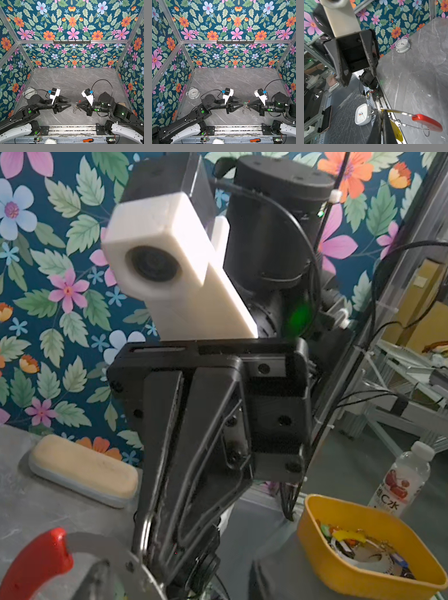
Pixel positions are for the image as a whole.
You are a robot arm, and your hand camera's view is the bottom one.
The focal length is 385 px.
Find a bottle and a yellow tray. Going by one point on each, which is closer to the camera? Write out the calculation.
Bottle: at (400, 483), depth ≈ 79.1 cm
Yellow tray: at (348, 578), depth ≈ 60.2 cm
Compare the depths: 60.2 < 79.1
Answer: yellow tray
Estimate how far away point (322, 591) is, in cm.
61.3
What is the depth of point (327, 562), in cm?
61.4
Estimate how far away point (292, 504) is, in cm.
75.4
